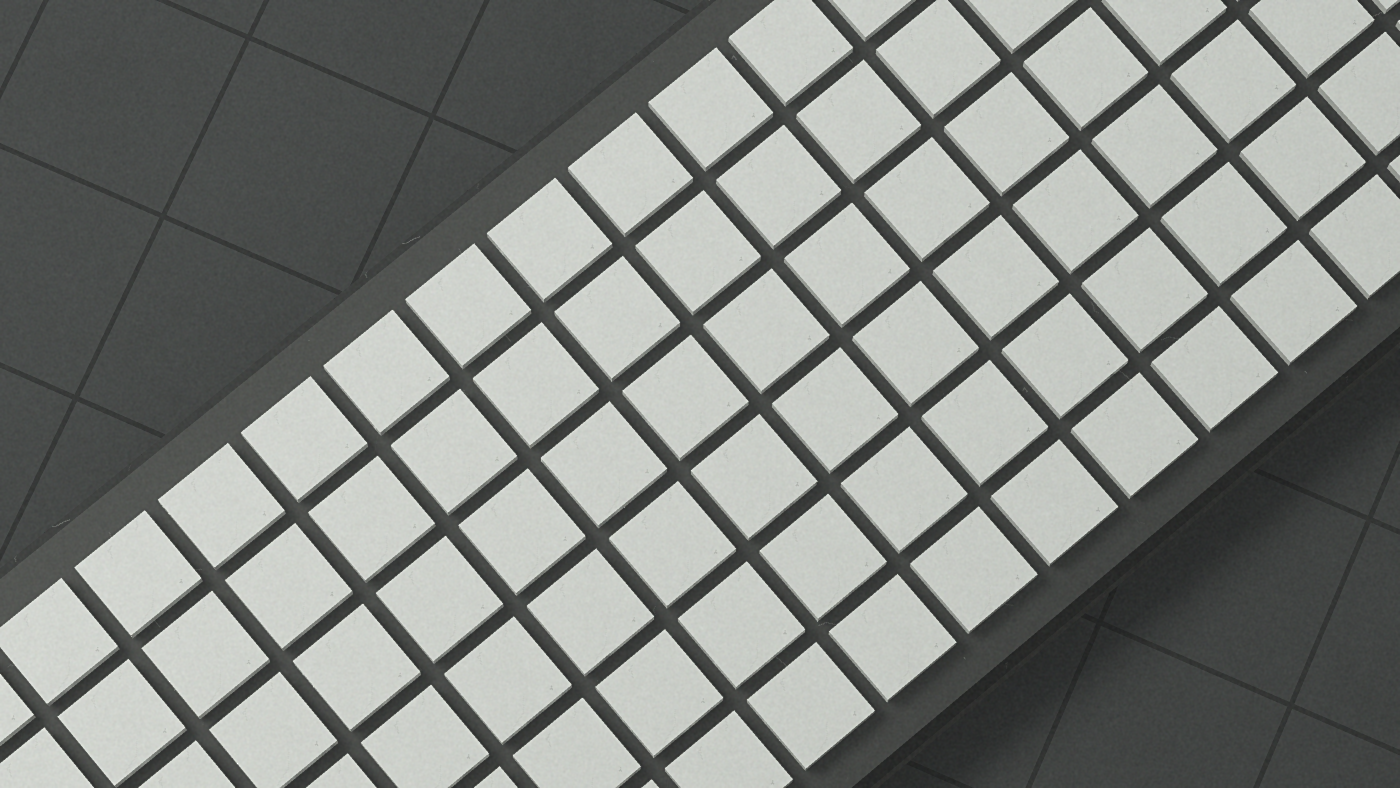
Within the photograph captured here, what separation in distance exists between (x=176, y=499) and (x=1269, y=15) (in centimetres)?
21.6

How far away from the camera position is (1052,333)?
36.65 inches

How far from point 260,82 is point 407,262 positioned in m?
0.049

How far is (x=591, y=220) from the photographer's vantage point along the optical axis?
0.935 m

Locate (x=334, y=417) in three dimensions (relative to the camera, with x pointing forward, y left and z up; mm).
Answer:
(927, 65, -4)

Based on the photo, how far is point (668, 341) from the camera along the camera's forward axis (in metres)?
0.934

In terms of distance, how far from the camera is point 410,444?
0.926 meters

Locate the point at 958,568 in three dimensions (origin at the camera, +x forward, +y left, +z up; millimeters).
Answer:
(922, -46, -31)

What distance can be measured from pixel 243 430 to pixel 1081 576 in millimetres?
152

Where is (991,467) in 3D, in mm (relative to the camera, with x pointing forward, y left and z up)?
(926, -52, -13)

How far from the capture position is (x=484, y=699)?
3.006 feet

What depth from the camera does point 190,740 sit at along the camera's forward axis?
0.918 metres

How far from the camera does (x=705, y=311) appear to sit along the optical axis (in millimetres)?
935

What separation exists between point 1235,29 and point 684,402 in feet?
0.400

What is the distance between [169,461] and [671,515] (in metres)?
0.090

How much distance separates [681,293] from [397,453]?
0.192ft

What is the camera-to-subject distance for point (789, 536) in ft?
3.028

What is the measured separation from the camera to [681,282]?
0.933 meters
